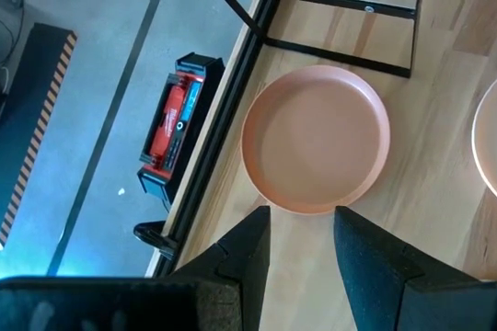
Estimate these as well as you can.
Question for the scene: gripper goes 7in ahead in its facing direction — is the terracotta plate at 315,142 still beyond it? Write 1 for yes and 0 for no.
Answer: 1
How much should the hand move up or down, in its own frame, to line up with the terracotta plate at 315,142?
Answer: 1.7in down
